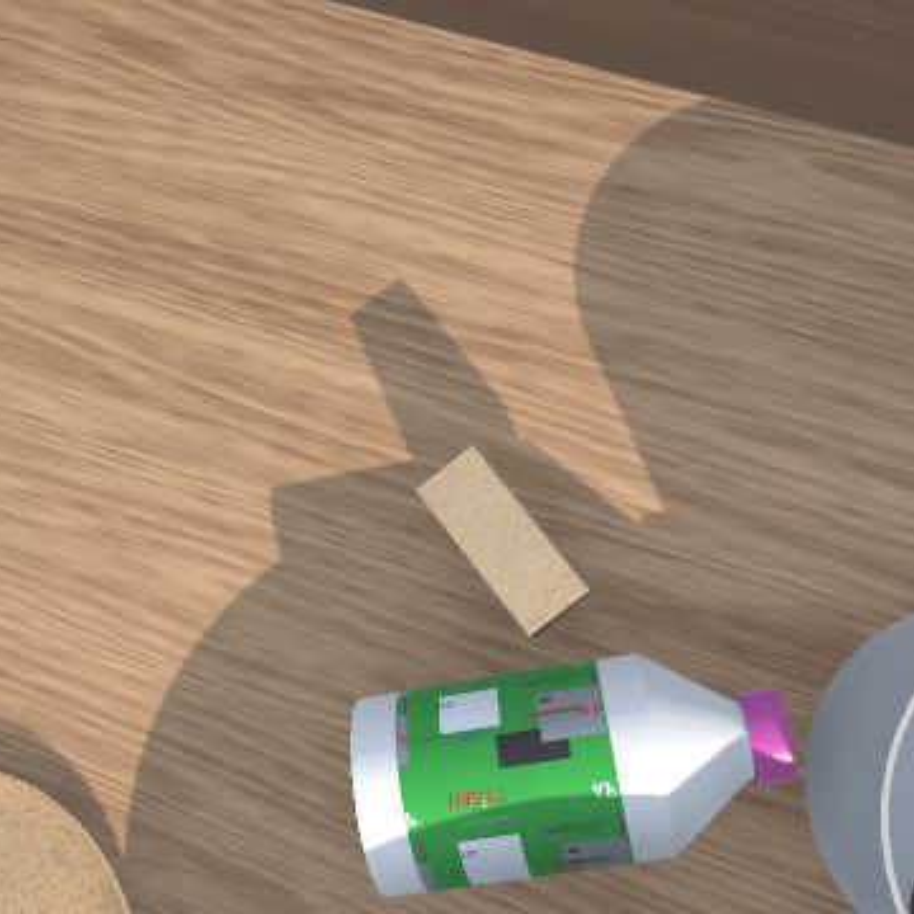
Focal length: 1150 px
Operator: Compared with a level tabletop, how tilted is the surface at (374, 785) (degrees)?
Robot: About 10 deg
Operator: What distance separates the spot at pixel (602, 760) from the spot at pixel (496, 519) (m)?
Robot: About 0.087 meters
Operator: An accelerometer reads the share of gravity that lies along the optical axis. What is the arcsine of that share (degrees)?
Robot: About 78 deg
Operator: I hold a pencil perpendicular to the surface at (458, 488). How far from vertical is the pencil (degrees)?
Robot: About 0 deg
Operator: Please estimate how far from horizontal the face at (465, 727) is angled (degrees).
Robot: About 35 deg
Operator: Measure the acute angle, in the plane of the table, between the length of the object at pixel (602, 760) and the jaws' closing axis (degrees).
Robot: About 9 deg
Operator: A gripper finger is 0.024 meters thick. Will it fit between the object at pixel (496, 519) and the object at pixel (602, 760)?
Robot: No
